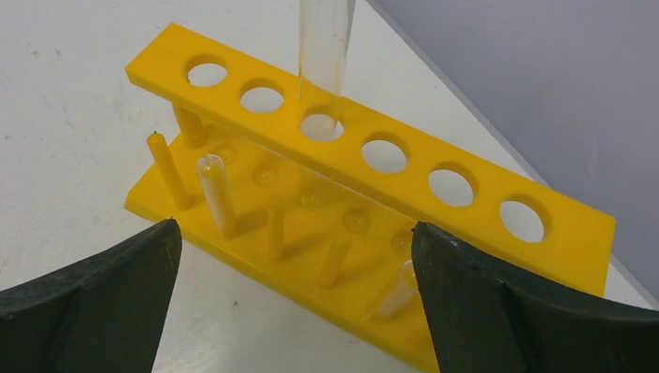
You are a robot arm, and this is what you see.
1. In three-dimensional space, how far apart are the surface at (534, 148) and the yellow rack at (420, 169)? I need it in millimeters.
about 207 millimeters
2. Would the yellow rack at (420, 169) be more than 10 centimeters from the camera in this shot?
yes
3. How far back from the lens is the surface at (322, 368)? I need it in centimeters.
about 22.0 centimeters
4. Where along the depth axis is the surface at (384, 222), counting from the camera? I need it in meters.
about 0.251 meters
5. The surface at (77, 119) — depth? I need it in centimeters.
about 27.7 centimeters
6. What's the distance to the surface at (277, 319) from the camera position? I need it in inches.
about 9.0 inches
